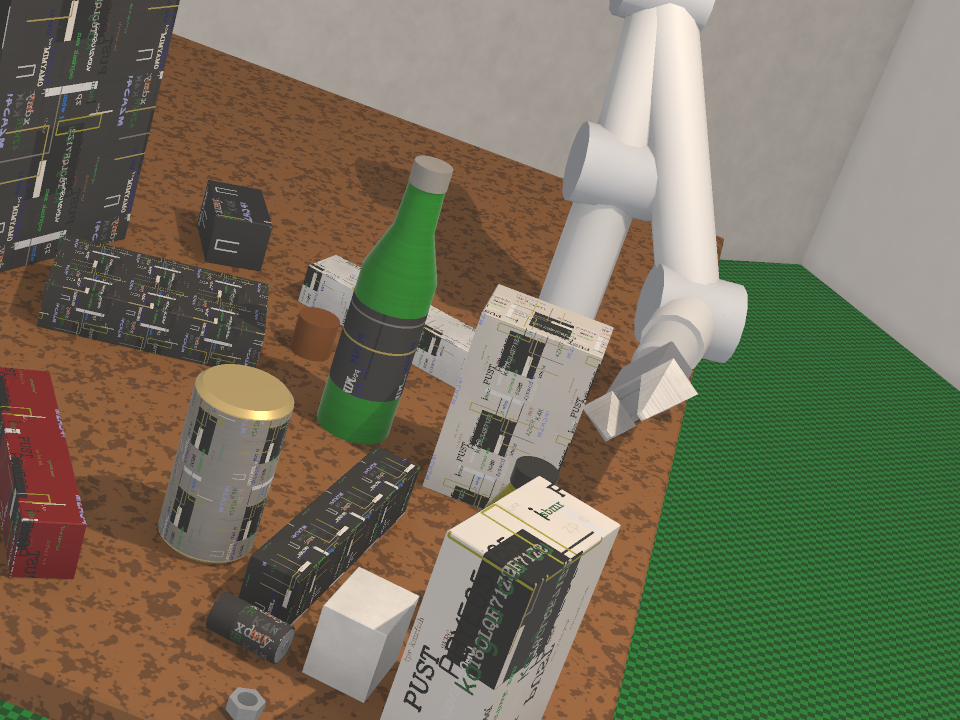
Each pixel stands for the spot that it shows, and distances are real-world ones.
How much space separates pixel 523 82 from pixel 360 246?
252.3 centimetres

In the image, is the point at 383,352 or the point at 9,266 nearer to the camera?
the point at 383,352

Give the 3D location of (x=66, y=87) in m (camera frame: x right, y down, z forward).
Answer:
(-0.333, -0.220, 1.336)

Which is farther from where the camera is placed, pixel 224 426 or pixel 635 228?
pixel 635 228

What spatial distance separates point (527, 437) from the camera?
4.091 ft

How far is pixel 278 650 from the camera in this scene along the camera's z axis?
1.03 m

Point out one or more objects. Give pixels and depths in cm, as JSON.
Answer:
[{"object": "block", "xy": [360, 634], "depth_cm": 101.6}, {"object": "nut", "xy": [245, 704], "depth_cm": 99.7}]

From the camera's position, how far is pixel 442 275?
1.65 metres

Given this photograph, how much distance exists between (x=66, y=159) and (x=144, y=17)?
13.5cm

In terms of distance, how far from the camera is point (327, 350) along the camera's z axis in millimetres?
1411

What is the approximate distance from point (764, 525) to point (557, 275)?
205.2cm

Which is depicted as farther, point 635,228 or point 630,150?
point 635,228

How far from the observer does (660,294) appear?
141.8 centimetres

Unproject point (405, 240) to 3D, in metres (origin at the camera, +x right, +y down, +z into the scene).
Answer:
(-0.056, -0.090, 1.246)

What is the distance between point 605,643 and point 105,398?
418mm

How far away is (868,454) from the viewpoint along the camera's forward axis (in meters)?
3.90

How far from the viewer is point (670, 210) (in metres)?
1.43

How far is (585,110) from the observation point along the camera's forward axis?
4236 millimetres
